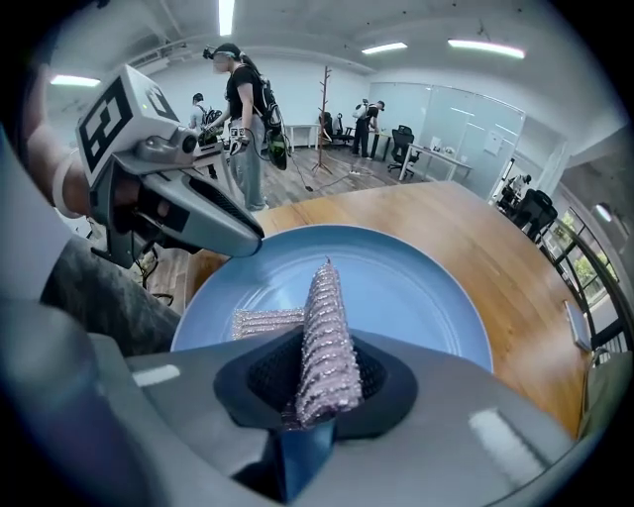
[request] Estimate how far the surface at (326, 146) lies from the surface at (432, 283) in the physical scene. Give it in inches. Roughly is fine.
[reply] Approx. 204in.
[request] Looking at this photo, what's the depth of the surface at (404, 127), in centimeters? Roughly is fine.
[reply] Approx. 203cm.
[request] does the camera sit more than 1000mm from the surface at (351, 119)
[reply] Yes.
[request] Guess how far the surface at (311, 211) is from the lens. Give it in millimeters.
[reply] Approx. 249mm.
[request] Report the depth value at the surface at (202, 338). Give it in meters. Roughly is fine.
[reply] Approx. 0.09m.
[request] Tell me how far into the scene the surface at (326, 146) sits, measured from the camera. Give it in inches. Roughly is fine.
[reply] Approx. 159in.
